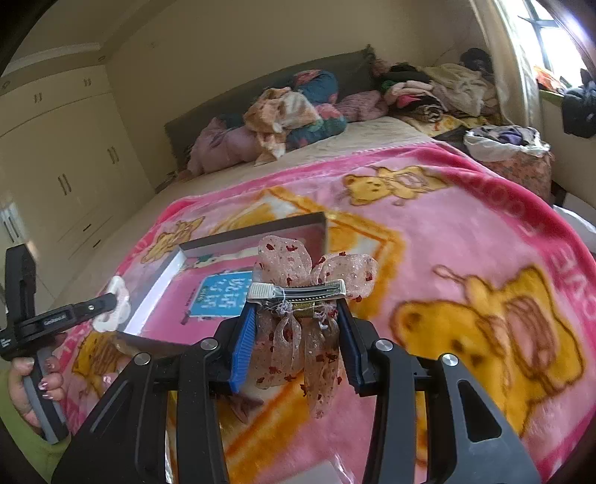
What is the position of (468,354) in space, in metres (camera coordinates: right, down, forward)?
(0.142, 0.091, 0.131)

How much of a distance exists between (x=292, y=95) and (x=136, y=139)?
2409mm

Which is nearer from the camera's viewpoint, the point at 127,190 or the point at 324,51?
the point at 324,51

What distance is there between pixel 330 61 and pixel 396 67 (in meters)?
0.577

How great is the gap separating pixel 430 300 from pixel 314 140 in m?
1.073

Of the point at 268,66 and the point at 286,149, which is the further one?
the point at 268,66

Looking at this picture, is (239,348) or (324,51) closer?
(239,348)

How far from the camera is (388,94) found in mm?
1220

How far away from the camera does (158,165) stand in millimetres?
2386

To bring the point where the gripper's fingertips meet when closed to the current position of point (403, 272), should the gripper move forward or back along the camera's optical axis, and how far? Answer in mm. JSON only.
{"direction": "forward", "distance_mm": 108}

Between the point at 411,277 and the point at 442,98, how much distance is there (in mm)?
1526

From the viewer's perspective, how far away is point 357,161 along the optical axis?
0.612m

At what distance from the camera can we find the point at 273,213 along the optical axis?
1.586ft

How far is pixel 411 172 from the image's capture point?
0.449m

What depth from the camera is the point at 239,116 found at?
167.9 centimetres

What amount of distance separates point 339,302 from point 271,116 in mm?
1164

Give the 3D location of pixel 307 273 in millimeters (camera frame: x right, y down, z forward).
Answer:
(6, 16, 124)

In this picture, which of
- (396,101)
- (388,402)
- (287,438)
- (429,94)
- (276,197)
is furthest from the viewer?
(396,101)

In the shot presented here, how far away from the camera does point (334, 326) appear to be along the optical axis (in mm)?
98

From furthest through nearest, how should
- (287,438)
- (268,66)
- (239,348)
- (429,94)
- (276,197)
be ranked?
(268,66) > (429,94) > (276,197) > (287,438) > (239,348)

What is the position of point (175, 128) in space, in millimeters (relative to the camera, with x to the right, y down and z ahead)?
(-1266, -1214, 1933)

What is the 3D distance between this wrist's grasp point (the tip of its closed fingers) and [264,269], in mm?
29

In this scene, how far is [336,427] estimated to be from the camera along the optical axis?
13.1 cm

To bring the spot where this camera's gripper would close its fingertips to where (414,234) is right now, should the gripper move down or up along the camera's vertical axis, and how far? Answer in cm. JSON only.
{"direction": "up", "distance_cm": 5.0}

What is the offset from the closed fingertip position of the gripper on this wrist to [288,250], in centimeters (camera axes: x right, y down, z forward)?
(-0.5, -3.3, 0.6)

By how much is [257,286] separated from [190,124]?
7.869 ft

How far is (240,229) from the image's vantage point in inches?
15.37
